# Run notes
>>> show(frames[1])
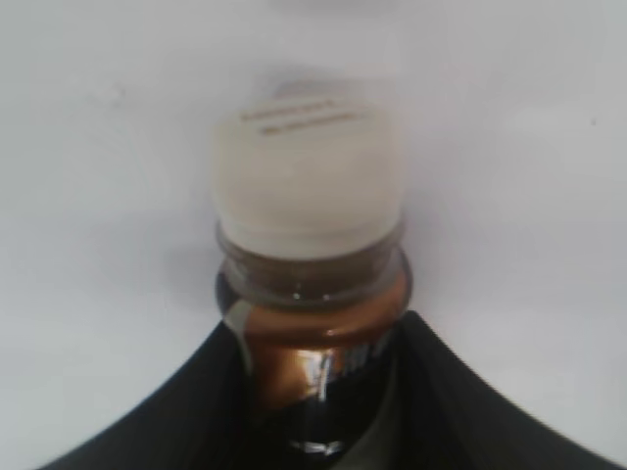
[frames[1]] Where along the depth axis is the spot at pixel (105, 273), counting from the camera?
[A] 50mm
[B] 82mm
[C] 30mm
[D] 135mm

[D]

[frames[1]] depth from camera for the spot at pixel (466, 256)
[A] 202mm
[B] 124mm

[B]

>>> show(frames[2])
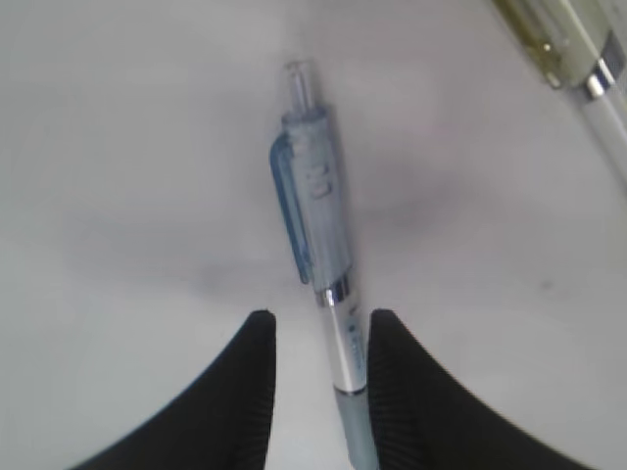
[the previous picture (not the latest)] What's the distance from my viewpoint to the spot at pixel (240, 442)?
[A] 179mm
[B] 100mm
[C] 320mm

[B]

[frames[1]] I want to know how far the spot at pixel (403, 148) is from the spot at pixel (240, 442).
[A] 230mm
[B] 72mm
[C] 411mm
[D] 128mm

[B]

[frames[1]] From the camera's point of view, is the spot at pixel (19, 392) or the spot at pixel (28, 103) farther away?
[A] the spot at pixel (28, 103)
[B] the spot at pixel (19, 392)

[B]

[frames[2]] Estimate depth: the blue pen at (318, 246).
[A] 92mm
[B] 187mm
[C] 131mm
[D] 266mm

[C]

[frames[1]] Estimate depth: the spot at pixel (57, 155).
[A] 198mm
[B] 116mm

[B]

